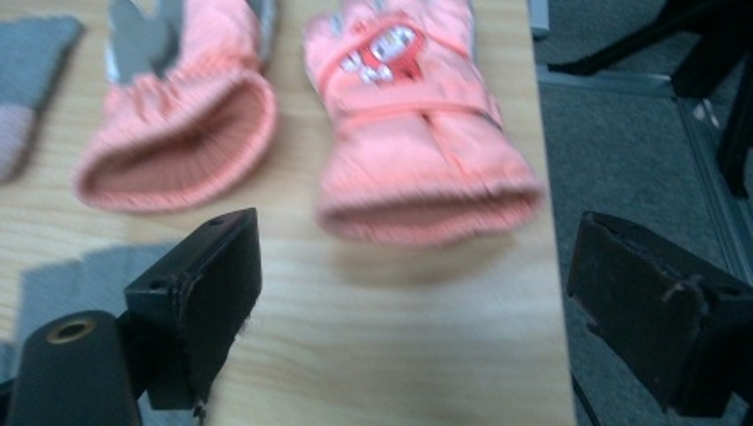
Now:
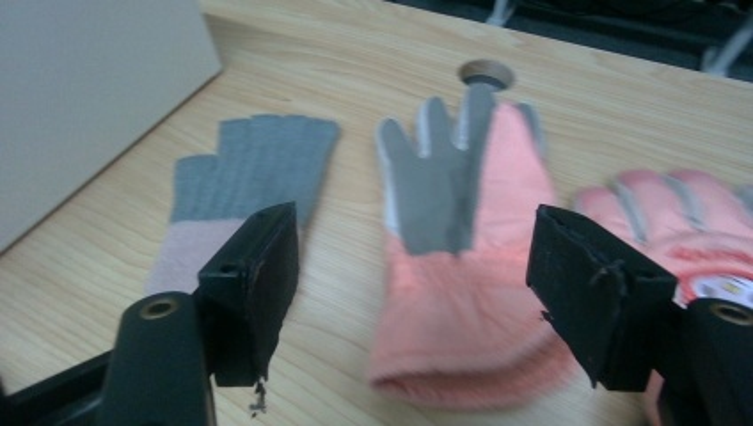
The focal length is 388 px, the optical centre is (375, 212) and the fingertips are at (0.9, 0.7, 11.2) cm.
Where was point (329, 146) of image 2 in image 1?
[68, 39]
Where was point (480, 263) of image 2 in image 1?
[182, 76]
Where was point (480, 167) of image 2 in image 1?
[184, 3]
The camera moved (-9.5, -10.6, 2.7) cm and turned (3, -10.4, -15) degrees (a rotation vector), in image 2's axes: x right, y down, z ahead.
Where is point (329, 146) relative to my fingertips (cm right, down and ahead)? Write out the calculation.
Match in image 1: (68, 39)
Lens distortion: small
Without the rotation = (68, 39) rotated by (-3, 10.4, 15) degrees = (218, 23)
Shift in y = 23 - 146 = -123 px
Pixels from centre = 23 - 212 = -189 px
Depth = (focal length · move down - pixels from centre · move ahead) / shift = (388 · (-10.6) - (-189) · 2.7) / (-123) = (-4112.8 - (-510.3)) / (-123) = -3602.5 / (-123) = 29.3 cm
Right of the camera = (x - centre x) · depth / focal length = (329 - 375) · 29.3 / 388 = -3.5 cm
Down from the camera = (y - centre y) · depth / focal length = (146 - 212) · 29.3 / 388 = -5.0 cm
From the fingertips = (right, down, depth) - fingertips = (-3.5, -5.0, 29.3) - (0.9, 0.7, 11.2) = (-4.4, -5.7, 18.1) cm
Between the fingers? no
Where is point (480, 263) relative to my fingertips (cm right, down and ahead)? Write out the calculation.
Match in image 1: (182, 76)
Lens distortion: small
Without the rotation = (182, 76) rotated by (-3, 10.4, 15) degrees = (300, 73)
Shift in y = 73 - 263 = -190 px
Pixels from centre = 73 - 212 = -139 px
Depth = (focal length · move down - pixels from centre · move ahead) / shift = (388 · (-10.6) - (-139) · 2.7) / (-190) = (-4112.8 - (-375.3)) / (-190) = -3737.5 / (-190) = 19.7 cm
Right of the camera = (x - centre x) · depth / focal length = (480 - 375) · 19.7 / 388 = 5.3 cm
Down from the camera = (y - centre y) · depth / focal length = (263 - 212) · 19.7 / 388 = 2.6 cm
From the fingertips = (right, down, depth) - fingertips = (5.3, 2.6, 19.7) - (0.9, 0.7, 11.2) = (4.4, 1.9, 8.5) cm
Between the fingers? no
